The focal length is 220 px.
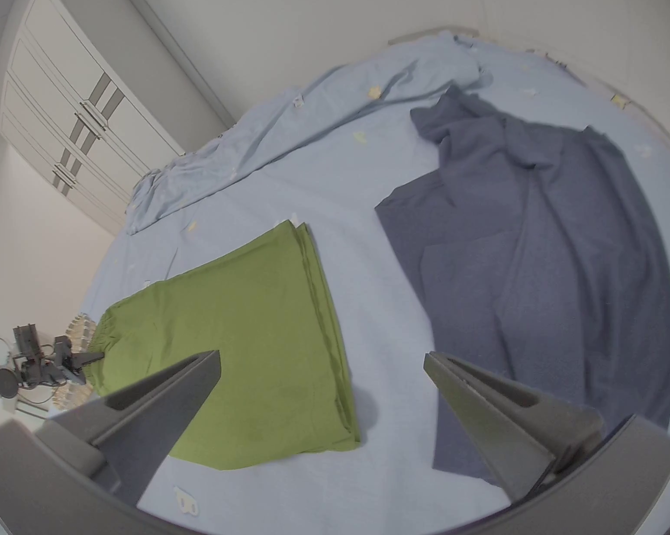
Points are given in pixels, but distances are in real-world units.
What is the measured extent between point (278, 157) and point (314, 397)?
48.9 centimetres

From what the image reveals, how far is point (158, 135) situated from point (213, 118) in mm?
466

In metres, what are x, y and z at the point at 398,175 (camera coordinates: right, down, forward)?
(0.092, -0.129, 0.297)

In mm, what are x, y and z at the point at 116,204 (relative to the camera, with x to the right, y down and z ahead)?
(-1762, -473, 1263)

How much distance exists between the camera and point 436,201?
0.789 ft

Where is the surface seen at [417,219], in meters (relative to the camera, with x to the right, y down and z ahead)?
(0.094, -0.053, 0.240)

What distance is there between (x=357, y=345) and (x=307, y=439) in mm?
92

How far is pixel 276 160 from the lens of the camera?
0.47 meters

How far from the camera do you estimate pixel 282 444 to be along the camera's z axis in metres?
0.15

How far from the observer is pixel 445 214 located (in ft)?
0.74

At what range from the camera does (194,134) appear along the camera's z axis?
103.6 cm

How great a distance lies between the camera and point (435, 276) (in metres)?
0.20

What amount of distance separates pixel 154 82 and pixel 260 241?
4.475 ft

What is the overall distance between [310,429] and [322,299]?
0.13 meters

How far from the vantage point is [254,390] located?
20.5cm

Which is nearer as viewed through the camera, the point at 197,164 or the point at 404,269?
the point at 404,269

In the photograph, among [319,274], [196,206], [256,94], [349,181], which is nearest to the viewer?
[319,274]

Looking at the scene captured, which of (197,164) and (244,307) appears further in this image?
(197,164)

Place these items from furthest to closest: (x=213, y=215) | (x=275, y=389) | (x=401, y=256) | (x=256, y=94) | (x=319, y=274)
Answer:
(x=256, y=94)
(x=213, y=215)
(x=319, y=274)
(x=401, y=256)
(x=275, y=389)

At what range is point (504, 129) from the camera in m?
0.22

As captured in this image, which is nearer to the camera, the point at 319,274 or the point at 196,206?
the point at 319,274

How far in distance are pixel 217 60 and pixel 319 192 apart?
1445 millimetres

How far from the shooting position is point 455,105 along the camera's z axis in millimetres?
308
